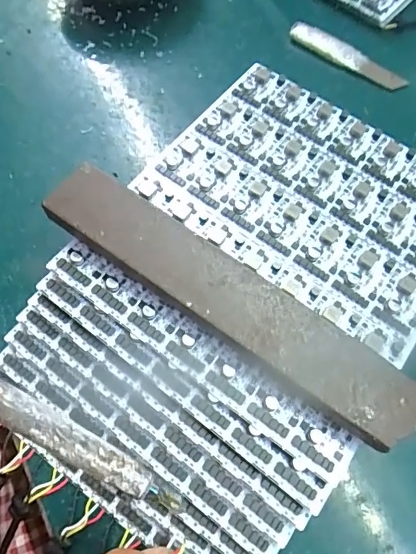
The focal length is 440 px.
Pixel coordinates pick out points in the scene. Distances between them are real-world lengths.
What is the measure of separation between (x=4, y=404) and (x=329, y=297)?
0.527 feet

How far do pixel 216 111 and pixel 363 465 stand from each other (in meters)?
0.23

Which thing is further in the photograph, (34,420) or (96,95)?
(96,95)

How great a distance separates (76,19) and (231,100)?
18.9cm

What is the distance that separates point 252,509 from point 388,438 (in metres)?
0.07

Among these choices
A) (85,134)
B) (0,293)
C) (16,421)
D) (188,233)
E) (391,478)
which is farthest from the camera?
(85,134)

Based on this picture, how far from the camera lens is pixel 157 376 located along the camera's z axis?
0.715 ft

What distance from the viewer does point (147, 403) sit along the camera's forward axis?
0.723 ft

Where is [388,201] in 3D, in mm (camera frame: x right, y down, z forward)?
(106, -45, 260)

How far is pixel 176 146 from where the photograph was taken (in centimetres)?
26.8

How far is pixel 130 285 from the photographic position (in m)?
0.23

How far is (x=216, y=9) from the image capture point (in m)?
0.39

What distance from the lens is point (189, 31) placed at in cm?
37.3

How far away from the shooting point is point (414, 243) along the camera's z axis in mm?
250

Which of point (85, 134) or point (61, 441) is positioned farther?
point (85, 134)

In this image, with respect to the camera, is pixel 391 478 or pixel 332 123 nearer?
pixel 391 478

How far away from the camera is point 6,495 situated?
0.929 ft

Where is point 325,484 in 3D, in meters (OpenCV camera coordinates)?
(0.054, 0.095, 0.202)

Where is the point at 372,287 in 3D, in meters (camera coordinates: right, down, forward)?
(0.088, 0.005, 0.237)

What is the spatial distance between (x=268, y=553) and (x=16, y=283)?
21.0 cm

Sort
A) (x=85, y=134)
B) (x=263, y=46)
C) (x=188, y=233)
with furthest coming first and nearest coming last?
(x=263, y=46) > (x=85, y=134) > (x=188, y=233)

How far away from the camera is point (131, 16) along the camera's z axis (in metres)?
0.38

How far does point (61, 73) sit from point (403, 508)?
385 millimetres
